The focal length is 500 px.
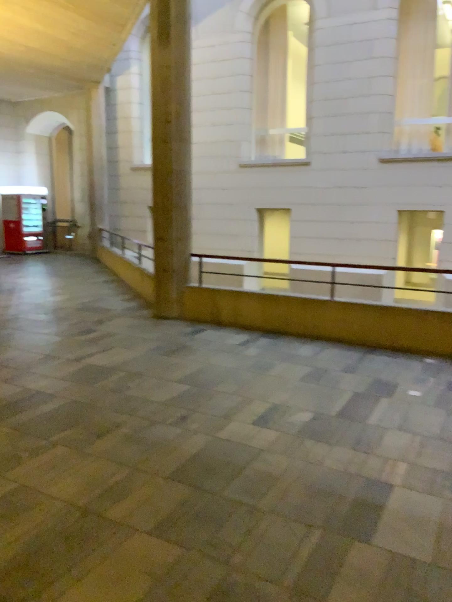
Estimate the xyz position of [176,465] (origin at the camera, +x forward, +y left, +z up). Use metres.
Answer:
(3.03, 0.29, -1.03)

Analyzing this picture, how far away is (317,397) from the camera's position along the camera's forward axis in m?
4.16

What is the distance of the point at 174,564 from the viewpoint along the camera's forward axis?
2195 mm

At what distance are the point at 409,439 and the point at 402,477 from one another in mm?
530

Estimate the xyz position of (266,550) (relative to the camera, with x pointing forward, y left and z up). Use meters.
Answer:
(2.30, -0.19, -1.17)

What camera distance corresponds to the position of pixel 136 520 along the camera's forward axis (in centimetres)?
250

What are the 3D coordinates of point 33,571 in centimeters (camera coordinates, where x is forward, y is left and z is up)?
(214, 82, -118)

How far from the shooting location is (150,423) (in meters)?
3.60

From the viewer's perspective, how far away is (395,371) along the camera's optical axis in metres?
4.88

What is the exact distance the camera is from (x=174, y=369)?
189 inches

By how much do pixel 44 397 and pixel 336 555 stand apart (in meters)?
2.64

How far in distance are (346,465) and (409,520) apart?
577 mm

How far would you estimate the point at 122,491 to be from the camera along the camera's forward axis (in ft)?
8.99

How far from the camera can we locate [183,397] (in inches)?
162

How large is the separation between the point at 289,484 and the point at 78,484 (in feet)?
3.89

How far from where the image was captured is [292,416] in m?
3.78
